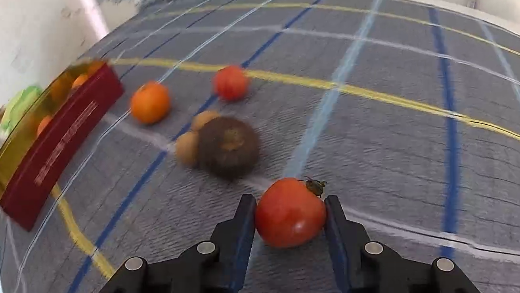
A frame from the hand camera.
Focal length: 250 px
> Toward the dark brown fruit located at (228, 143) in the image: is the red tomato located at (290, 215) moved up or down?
up
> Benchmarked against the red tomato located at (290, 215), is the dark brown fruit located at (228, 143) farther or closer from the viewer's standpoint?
farther
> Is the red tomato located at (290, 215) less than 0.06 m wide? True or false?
True
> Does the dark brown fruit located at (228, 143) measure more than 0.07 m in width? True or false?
False
